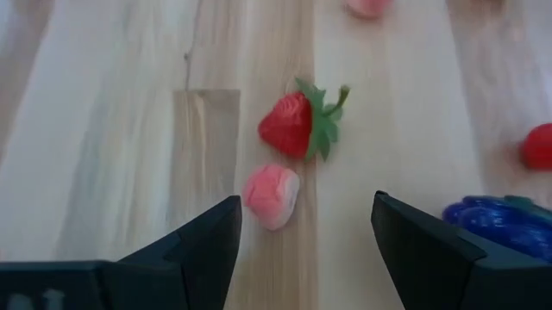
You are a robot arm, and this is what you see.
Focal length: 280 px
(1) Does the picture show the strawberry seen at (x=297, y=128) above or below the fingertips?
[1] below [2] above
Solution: 2
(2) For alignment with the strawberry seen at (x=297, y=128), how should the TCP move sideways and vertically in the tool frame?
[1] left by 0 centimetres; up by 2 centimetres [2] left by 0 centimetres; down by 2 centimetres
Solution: 1
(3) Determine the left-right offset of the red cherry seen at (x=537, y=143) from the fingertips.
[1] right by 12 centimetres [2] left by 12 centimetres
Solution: 1
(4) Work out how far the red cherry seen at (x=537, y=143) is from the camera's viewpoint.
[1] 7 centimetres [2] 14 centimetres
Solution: 2
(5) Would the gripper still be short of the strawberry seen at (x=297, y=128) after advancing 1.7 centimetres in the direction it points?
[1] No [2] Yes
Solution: 2
